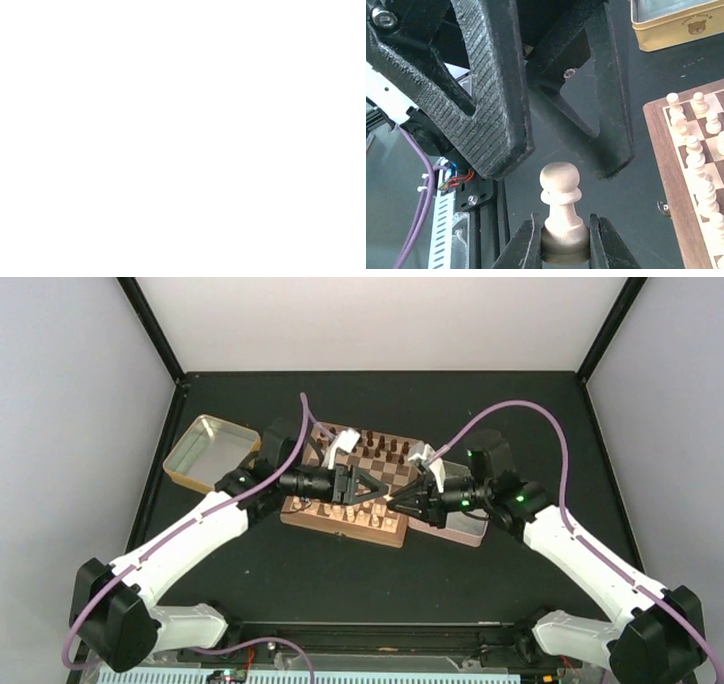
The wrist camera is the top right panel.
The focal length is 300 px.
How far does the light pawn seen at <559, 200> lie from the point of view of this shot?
Roughly 0.089 meters.
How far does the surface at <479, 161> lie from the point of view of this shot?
Roughly 0.077 meters.
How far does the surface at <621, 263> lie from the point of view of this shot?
Roughly 0.063 meters.
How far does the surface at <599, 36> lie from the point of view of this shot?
Roughly 0.116 meters.
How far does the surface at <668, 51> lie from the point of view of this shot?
Roughly 0.472 meters.
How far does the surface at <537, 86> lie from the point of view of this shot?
Roughly 0.140 meters.
